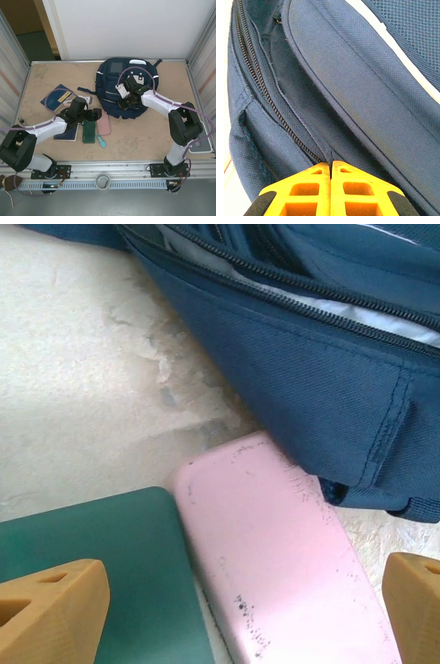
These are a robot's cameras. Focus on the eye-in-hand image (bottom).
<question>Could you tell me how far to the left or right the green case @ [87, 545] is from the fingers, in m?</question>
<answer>0.054 meters to the left</answer>
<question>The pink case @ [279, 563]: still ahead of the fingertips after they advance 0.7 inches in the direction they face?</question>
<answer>yes</answer>
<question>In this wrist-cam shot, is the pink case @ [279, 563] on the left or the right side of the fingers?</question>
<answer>right</answer>
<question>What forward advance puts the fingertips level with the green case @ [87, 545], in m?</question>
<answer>roughly 0.026 meters</answer>
